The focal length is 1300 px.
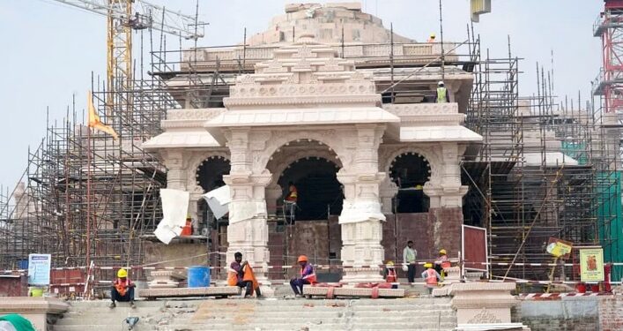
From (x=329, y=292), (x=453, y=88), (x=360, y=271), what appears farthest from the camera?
(x=453, y=88)

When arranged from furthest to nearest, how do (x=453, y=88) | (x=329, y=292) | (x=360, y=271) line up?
(x=453, y=88) → (x=360, y=271) → (x=329, y=292)

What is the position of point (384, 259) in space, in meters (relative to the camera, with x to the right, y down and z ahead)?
(1.91, 2.44, 34.12)

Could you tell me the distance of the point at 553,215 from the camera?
1590 inches

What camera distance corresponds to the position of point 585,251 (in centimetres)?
2866

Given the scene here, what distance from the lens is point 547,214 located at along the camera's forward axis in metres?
40.3

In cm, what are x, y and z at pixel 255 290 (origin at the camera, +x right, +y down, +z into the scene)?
(-121, 269, 2803)

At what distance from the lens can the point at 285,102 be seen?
1305 inches

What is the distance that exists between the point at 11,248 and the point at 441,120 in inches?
847

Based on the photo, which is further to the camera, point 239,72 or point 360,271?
point 239,72

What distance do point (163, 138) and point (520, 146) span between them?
1157 centimetres

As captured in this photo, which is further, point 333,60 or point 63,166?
point 63,166

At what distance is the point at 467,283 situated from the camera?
24.4 metres

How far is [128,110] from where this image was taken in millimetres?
41031

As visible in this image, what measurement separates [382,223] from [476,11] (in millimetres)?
6068

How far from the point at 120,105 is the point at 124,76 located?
26.4 meters

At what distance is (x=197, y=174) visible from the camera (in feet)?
122

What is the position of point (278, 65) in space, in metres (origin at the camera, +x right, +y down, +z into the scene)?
(-0.87, -2.59, 33.97)

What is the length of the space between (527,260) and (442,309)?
49.6ft

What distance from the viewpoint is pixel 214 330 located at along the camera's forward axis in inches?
965

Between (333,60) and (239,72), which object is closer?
(333,60)

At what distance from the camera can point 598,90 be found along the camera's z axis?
261 feet

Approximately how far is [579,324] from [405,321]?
13.0 feet
